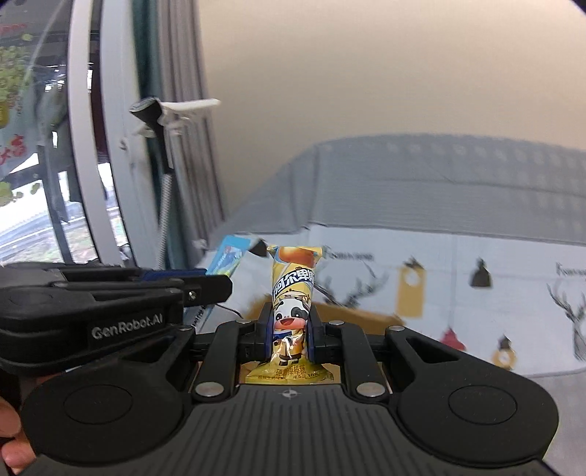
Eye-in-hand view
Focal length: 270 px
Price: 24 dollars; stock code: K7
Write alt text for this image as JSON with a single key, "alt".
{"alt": "A black robotic gripper with a bright, colourful packet at its fingertips, in a pale room with a window to the left."}
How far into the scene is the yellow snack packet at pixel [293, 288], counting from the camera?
14 centimetres.
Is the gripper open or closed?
Closed or nearly closed
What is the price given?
24 dollars
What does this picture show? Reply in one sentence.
A black gripper is in front of a colourful snack-style packet, with a pale room, a grey curtain and a window behind.
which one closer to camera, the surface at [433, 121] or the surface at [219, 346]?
The surface at [219, 346].
